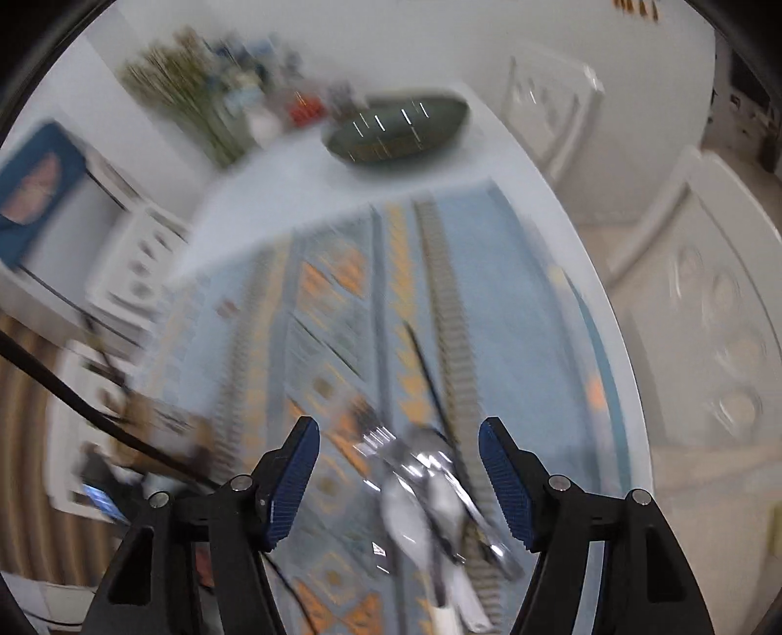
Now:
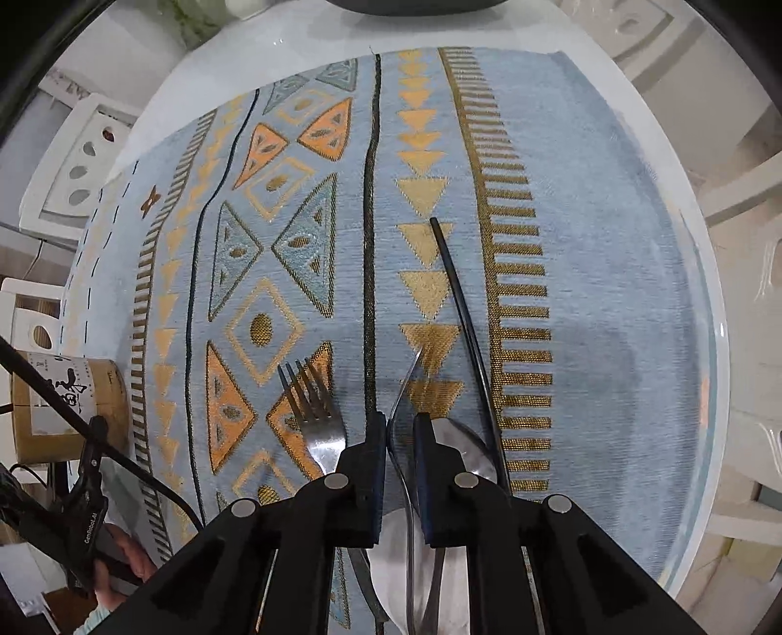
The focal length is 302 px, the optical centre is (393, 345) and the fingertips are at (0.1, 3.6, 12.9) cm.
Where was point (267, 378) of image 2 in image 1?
[331, 414]
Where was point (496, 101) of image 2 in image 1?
[447, 240]
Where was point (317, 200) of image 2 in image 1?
[349, 316]
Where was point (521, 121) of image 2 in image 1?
[461, 253]
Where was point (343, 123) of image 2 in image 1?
[359, 267]
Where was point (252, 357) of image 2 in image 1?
[322, 405]
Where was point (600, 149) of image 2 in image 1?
[511, 258]
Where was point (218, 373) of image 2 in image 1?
[300, 416]
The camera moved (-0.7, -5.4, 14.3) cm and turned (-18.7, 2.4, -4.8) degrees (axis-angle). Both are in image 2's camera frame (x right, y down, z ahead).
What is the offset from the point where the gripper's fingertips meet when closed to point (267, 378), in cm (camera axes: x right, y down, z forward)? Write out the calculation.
Match in image 1: (331, 414)
Lens distortion: small
Without the rotation = (331, 414) rotated by (18.7, -2.4, 4.8) degrees = (317, 309)
Parallax in y = 309 − 378 = -69 px
Pixels from centre = 309 − 345 = -36 px
Depth = (focal length × move down − pixels from centre × move ahead) / parallax = (302 × (-5.4) − (-36) × 14.3) / (-69) = (-1630.8 − (-514.8)) / (-69) = -1116 / (-69) = 16.2 cm
Right of the camera ≈ -7.2 cm
Down from the camera ≈ 1.9 cm
Offset = (right, down, depth) − fingertips = (-7.2, 1.9, 16.2) − (0.1, 3.6, 12.9) = (-7.3, -1.7, 3.3) cm
Between the fingers? no
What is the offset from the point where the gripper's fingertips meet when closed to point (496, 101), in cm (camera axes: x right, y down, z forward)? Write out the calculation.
Match in image 1: (447, 240)
Lens distortion: too large to triangulate
Estimated depth ≈ 15.8 cm
Right of the camera ≈ 7.7 cm
Down from the camera ≈ -18.1 cm
Offset = (right, down, depth) − fingertips = (7.7, -18.1, 15.8) − (0.1, 3.6, 12.9) = (7.6, -21.7, 2.9) cm
Between the fingers? no
